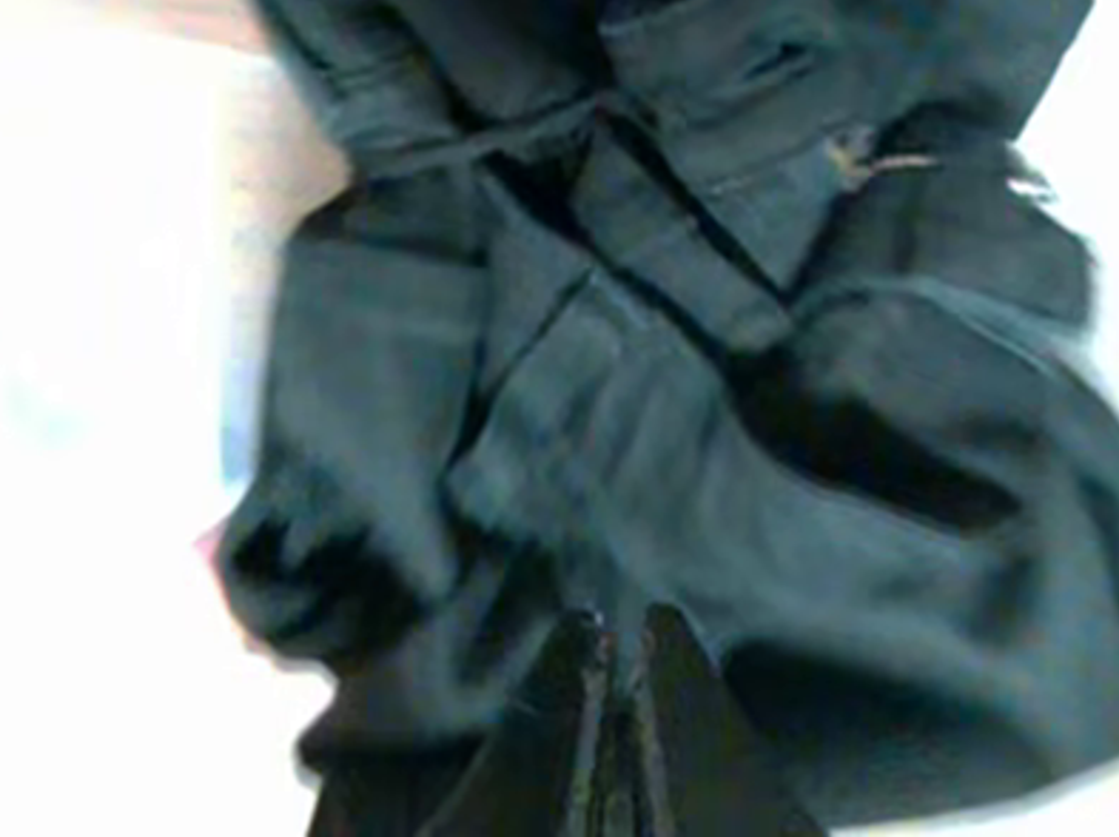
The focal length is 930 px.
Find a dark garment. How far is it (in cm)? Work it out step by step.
Pixel: (681, 325)
Edges: (277, 318), (1086, 318)
Size in the image = 1086 − 277 = 809 px
Physical size ≈ 16.8 cm
Depth = focal length × physical size ÷ size in the image = 930 × 16.8 ÷ 809 = 19.3 cm
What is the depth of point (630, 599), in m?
0.19
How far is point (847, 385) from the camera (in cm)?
18.6
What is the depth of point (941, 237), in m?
0.19
